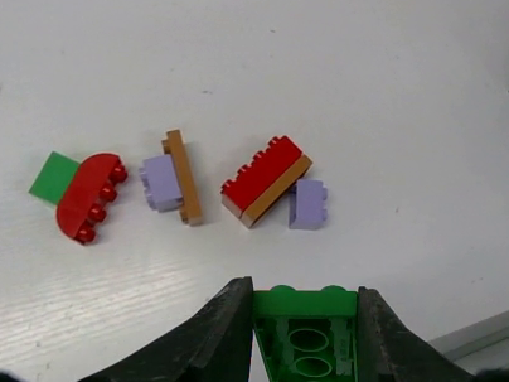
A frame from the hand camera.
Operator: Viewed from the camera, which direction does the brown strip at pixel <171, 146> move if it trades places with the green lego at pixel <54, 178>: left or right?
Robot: left
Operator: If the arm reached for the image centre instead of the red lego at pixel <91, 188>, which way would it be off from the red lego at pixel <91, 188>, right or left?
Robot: right
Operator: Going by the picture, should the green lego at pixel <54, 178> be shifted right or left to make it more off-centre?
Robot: left
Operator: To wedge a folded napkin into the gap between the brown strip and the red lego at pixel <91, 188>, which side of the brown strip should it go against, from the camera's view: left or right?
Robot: left
